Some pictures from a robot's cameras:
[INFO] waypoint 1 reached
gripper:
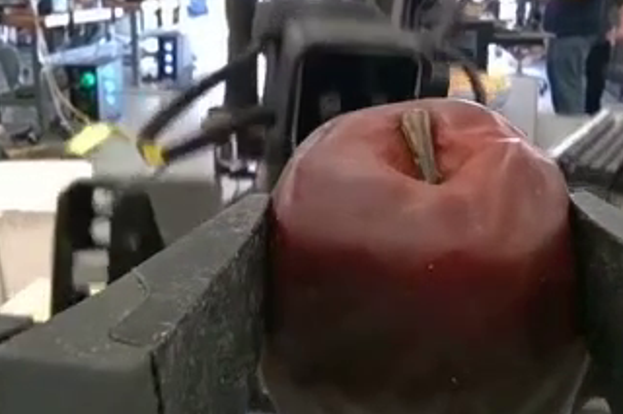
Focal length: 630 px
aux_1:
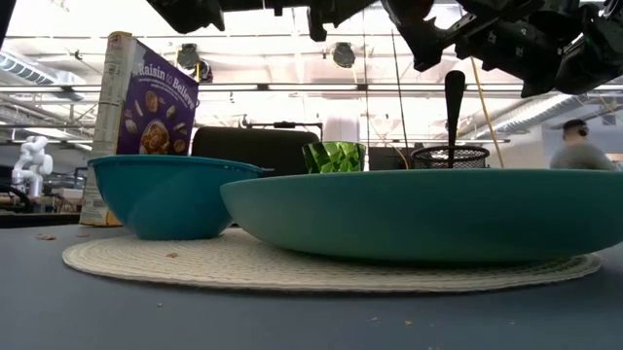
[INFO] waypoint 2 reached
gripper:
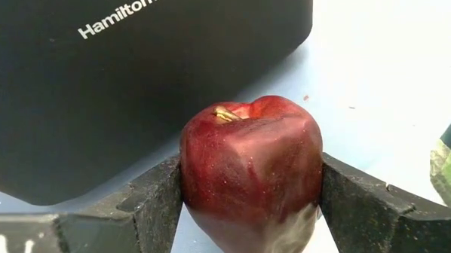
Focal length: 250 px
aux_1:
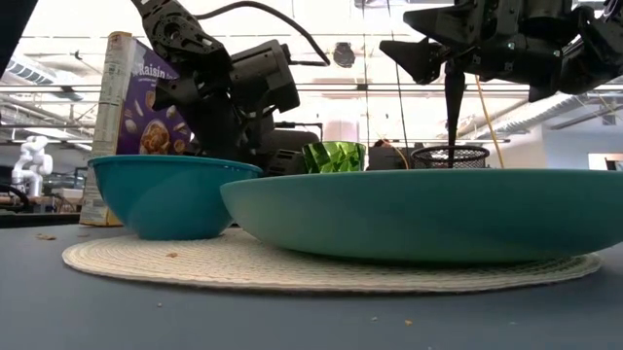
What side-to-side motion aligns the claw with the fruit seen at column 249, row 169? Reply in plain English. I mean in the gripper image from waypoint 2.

Close to 0.3 cm left.

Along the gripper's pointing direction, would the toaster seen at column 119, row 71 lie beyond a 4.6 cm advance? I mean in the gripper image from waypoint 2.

No

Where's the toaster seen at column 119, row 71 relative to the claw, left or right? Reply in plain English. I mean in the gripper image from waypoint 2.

Left.

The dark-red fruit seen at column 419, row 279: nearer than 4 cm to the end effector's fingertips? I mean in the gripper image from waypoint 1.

Yes

